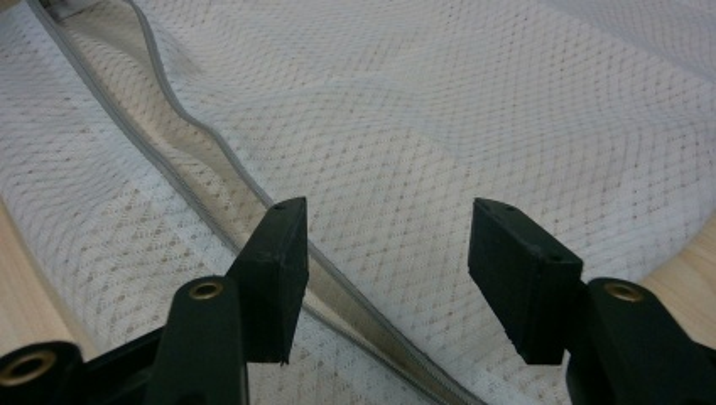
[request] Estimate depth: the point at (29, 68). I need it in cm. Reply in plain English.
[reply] About 20.0 centimeters.
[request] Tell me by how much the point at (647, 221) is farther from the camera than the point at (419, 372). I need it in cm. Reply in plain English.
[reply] The gap is 3.2 centimeters.
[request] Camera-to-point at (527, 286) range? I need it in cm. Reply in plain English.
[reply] I'd estimate 7.2 centimeters.
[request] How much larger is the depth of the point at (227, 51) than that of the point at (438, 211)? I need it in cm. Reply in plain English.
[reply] 6.5 centimeters farther.
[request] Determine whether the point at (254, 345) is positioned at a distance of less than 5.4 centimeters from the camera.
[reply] no
